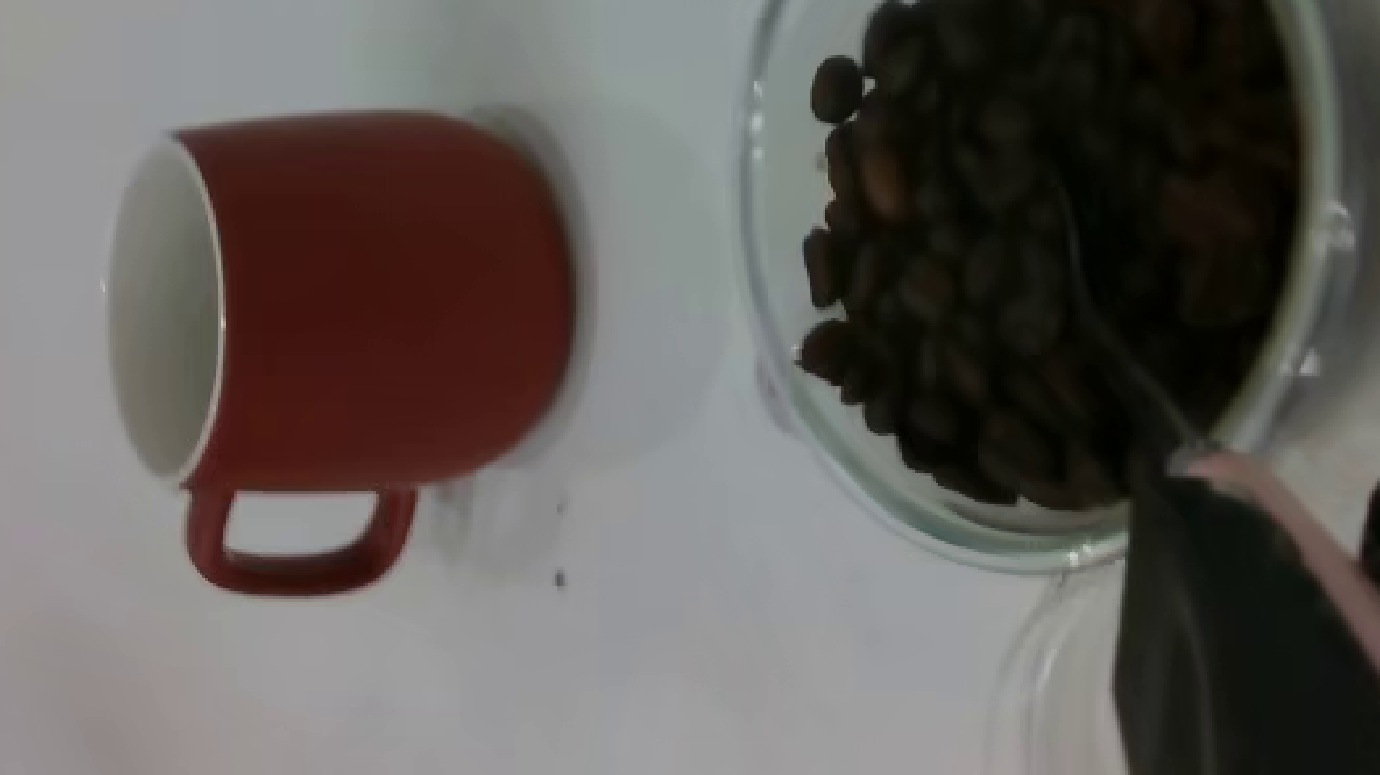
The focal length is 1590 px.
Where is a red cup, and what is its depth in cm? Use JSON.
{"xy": [343, 287], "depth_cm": 34.7}
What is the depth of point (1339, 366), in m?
0.234
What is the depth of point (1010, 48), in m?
0.197
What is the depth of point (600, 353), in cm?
38.1
